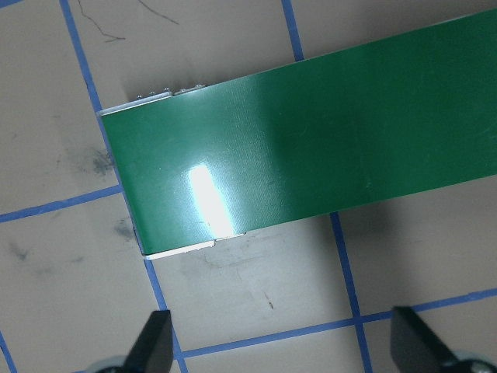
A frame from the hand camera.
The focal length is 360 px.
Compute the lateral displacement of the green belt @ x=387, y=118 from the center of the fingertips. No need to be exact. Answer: right by 0.12 metres
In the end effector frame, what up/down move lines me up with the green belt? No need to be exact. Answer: up by 0.10 metres
